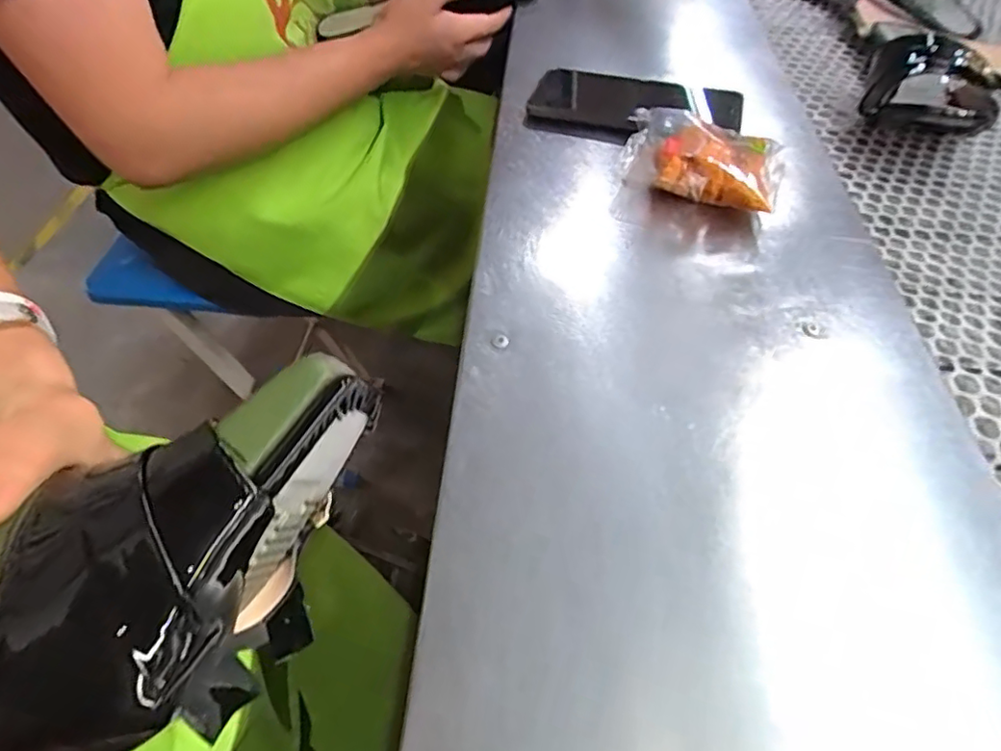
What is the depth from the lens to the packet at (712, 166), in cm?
40.0
